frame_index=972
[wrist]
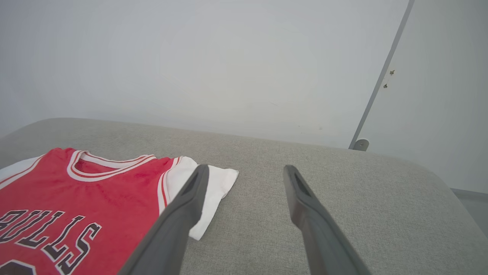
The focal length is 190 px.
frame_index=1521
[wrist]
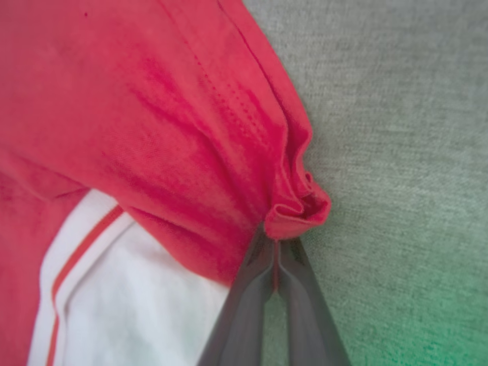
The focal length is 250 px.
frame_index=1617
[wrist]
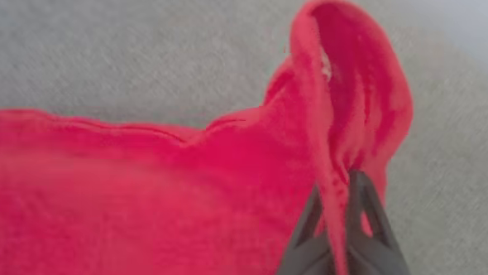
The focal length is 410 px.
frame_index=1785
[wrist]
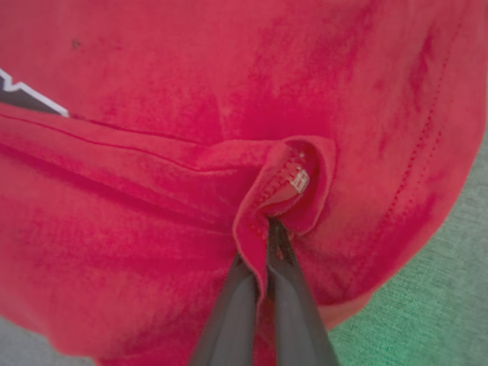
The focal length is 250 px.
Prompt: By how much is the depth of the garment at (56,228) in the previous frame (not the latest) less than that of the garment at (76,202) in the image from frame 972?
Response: 4.0 centimeters

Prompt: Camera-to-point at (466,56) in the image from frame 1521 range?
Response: Around 6.3 centimeters

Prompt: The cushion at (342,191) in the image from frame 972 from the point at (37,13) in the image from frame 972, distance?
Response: Around 91.2 centimeters

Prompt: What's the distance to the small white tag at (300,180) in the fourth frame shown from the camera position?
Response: Around 8.2 centimeters

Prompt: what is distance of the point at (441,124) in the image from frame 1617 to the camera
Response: Around 23.9 centimeters

